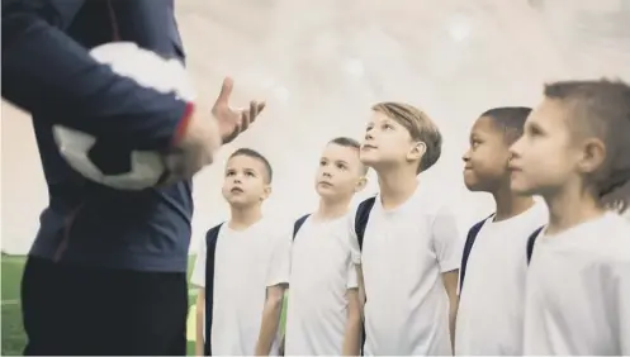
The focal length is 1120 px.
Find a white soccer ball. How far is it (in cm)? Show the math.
Location: (121, 158)
Opposite edges: (99, 182), (152, 52)
Size in the image = sqrt((152 - 99)**2 + (182 - 52)**2) = 140 px
Real size ~ 21.0 cm
Depth = focal length * real size / size in the image = 1120 * 21.0 / 140 = 168.0 cm
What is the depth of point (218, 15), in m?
2.411
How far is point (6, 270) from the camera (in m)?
2.298
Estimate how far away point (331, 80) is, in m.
2.386
